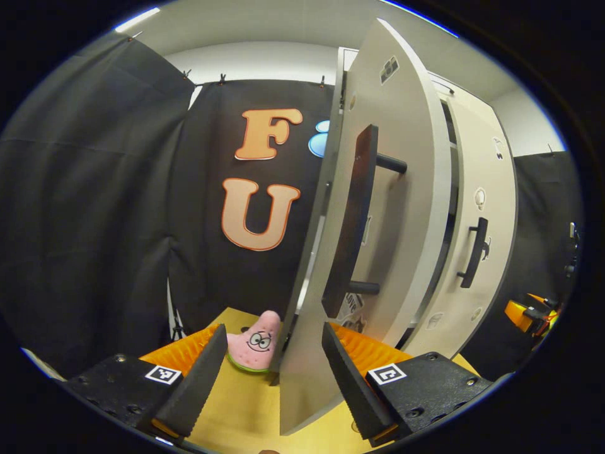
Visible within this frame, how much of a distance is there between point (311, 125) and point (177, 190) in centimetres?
63.8

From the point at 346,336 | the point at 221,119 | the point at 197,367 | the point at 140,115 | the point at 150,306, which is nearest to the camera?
the point at 197,367

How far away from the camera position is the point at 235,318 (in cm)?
71.6

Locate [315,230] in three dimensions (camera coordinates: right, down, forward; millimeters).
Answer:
(22, 7, 338)

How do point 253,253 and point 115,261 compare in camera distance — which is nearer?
point 115,261

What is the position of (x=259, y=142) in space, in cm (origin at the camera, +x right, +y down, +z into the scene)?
(-16.6, -39.9, 75.2)

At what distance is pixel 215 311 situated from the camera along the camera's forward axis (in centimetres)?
79.6

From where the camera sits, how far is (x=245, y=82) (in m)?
0.77

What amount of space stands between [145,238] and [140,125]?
0.48 m

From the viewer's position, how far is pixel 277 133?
75.2 centimetres

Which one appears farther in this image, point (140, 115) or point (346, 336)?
point (140, 115)

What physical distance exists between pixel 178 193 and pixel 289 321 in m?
0.69

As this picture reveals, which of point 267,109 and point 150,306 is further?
point 267,109

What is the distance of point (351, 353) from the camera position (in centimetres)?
9.4

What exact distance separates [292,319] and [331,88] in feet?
3.54

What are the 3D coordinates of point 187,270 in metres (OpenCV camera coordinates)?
(-0.483, 0.213, 0.735)

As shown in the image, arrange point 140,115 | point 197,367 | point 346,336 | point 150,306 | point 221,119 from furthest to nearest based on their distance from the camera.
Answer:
point 221,119, point 150,306, point 140,115, point 346,336, point 197,367

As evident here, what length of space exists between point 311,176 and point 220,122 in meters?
0.52

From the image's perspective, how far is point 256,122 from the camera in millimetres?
751

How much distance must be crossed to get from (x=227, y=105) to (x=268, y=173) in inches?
18.84

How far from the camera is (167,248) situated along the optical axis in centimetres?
66.5

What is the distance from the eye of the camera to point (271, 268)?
2.559 feet

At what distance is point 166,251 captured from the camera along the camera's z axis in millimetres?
659
